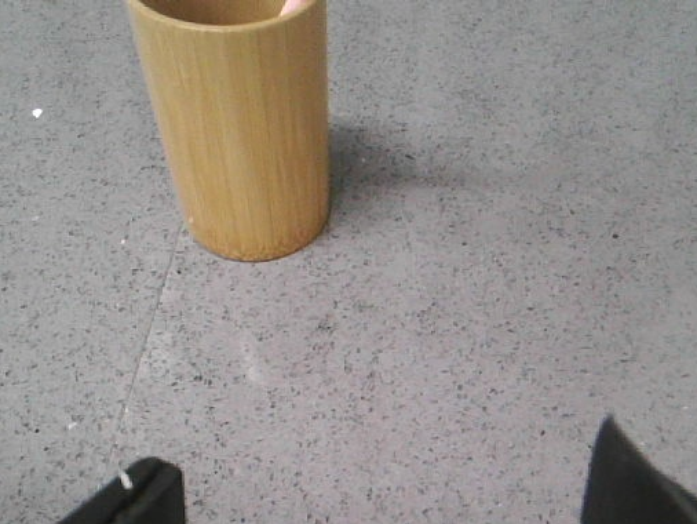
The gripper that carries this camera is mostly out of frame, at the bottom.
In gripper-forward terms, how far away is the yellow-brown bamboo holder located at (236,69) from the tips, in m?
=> Still 0.181 m.
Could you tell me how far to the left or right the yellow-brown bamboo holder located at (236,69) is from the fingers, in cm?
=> Best guess: 5.5 cm to the left.
